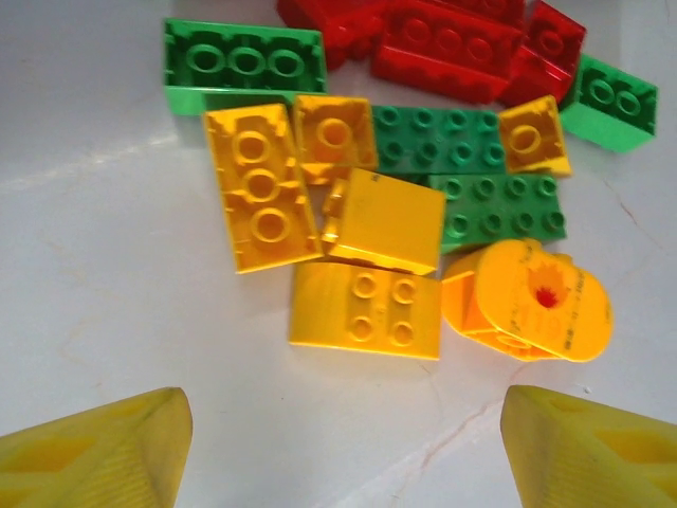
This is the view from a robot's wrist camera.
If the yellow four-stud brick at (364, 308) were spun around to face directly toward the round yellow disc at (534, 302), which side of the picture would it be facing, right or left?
right
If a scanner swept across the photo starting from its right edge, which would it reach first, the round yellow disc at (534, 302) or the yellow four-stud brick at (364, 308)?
the round yellow disc
